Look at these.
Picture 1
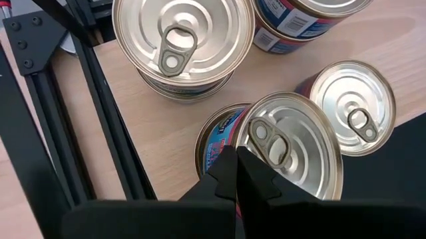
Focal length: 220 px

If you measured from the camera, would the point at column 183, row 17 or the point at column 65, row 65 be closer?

the point at column 183, row 17

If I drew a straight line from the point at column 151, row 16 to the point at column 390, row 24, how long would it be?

28.1 cm

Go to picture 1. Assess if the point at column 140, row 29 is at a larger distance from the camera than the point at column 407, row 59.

nope

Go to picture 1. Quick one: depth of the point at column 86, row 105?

23.8 cm

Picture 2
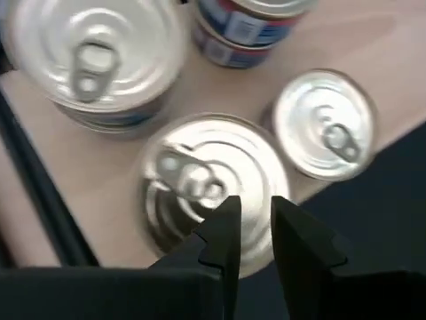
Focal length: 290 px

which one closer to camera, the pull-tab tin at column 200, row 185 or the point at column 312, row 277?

the point at column 312, row 277

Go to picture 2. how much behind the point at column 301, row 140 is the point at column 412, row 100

6.5 cm

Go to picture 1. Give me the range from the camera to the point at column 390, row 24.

25.4 cm

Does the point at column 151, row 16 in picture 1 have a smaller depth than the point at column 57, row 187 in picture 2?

yep

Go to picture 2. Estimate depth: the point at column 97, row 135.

22.7 cm

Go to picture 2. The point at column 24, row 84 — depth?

21.9 cm

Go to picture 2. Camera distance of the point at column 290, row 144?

21.0 cm

